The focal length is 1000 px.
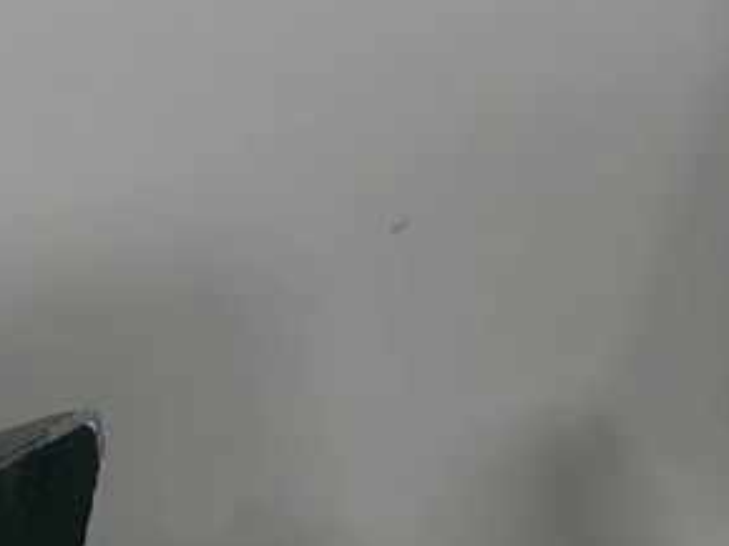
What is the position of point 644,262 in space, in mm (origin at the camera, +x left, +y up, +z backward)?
(-44, 1, -159)

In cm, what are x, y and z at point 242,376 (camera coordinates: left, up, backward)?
(1.8, -1.5, -14.8)

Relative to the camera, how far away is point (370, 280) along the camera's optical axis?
0.517 feet

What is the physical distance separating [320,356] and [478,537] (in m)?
0.036

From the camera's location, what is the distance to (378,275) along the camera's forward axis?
158mm

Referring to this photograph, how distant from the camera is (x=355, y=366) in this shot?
0.488 feet

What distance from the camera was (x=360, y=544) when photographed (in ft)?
0.433

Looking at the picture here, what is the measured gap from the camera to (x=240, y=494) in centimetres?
13.6

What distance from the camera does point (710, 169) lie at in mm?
170

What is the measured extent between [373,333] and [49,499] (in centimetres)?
7.2

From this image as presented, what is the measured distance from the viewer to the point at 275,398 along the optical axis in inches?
5.73

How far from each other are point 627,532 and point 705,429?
2.1cm

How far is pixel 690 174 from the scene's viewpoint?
0.169 m

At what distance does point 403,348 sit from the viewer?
0.493ft

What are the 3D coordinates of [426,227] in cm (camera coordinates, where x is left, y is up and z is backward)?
(-1.0, 0.7, -16.3)
